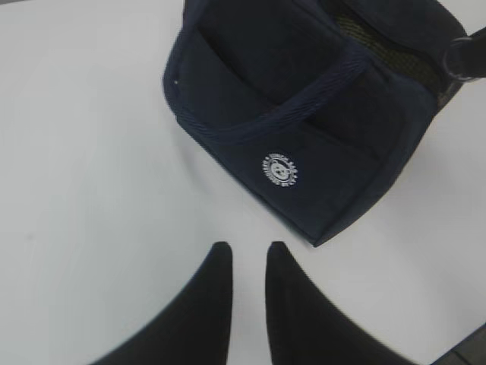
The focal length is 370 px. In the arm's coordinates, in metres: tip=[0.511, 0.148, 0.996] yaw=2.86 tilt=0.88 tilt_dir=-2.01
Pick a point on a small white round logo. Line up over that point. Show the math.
Small white round logo: at (279, 169)
Where the gripper would land: (196, 332)
Error right in the image ≈ 0.054 m
Error up in the image ≈ 0.120 m
Image right, in the arm's axes = (cos(yaw), sin(yaw)) = (cos(2.86), sin(2.86)) = (-0.961, 0.278)
Image up, in the arm's axes = (-sin(yaw), cos(yaw)) = (-0.278, -0.961)
Move = error right × image right + error up × image up = 0.054 × (-0.961, 0.278) + 0.120 × (-0.278, -0.961) = (-0.085, -0.100) m
Goal = tip + move = (0.511, 0.148) + (-0.085, -0.100) = (0.426, 0.048) m
Length of the move = √((-0.085)² + (-0.100)²) = 0.131 m
Lined up to begin with (within 0.02 m)? 0.131 ≥ 0.02, so no
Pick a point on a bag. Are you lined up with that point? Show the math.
Bag: at (313, 98)
Where the gripper would land: (196, 332)
Error right in the image ≈ 0.055 m
Error up in the image ≈ 0.128 m
Image right, in the arm's axes = (cos(yaw), sin(yaw)) = (cos(2.86), sin(2.86)) = (-0.961, 0.278)
Image up, in the arm's axes = (-sin(yaw), cos(yaw)) = (-0.278, -0.961)
Move = error right × image right + error up × image up = 0.055 × (-0.961, 0.278) + 0.128 × (-0.278, -0.961) = (-0.088, -0.108) m
Goal = tip + move = (0.511, 0.148) + (-0.088, -0.108) = (0.423, 0.040) m
Length of the move = √((-0.088)² + (-0.108)²) = 0.139 m
Lined up (within 0.02 m)? 0.139 ≥ 0.02, so no
